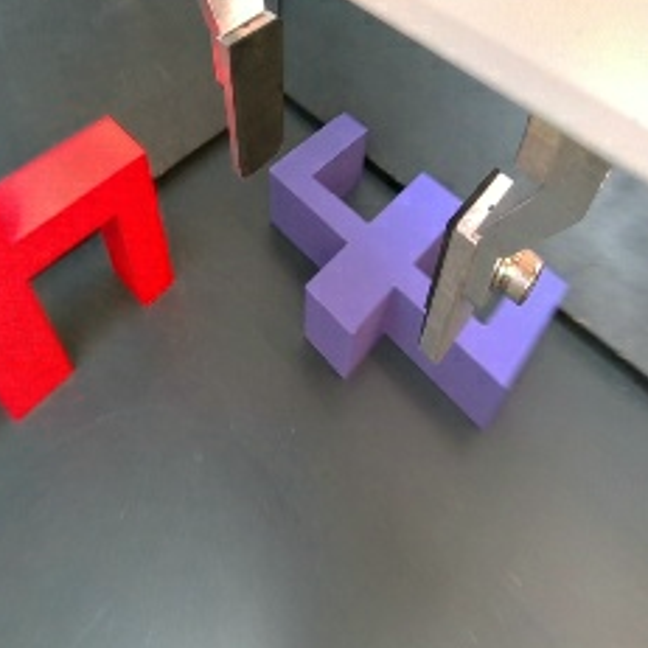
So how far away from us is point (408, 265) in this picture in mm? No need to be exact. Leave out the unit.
228
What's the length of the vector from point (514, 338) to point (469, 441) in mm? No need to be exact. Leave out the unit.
43
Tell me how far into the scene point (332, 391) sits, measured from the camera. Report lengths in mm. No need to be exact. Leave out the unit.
224
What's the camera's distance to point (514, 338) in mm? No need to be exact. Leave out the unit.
211
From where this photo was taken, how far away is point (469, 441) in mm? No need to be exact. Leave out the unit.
217
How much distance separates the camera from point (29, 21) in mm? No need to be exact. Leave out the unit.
233
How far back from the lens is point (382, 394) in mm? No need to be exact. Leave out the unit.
226
